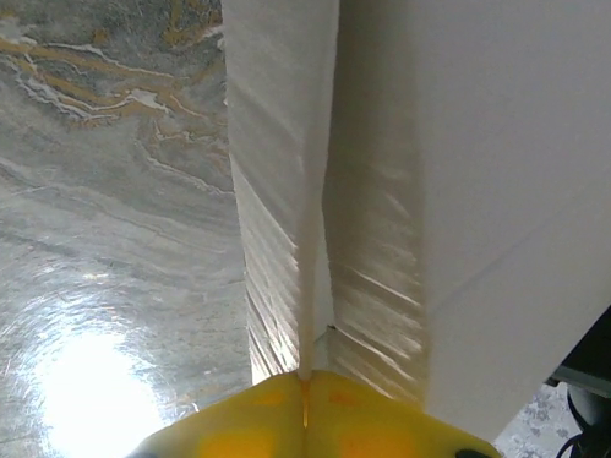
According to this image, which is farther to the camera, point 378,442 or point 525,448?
point 525,448

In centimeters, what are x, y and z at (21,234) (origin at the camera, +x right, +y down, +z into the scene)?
(-6.9, 0.1, 11.3)

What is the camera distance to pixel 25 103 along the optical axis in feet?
0.293

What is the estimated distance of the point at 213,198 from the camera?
0.490ft

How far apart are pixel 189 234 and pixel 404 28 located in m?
0.096

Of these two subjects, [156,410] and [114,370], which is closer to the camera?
[114,370]

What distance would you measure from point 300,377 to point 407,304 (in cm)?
3.9

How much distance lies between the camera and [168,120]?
11.4 centimetres

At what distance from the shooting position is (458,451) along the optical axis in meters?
0.062

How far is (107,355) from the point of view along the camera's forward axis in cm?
18.7

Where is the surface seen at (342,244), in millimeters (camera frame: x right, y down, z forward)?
(8, 3, 111)

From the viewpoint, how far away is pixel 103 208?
124mm

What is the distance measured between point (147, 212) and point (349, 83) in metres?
0.072

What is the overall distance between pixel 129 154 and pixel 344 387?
74mm

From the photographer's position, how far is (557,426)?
636 mm

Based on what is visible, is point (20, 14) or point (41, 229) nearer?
point (20, 14)

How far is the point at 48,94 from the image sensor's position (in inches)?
3.57
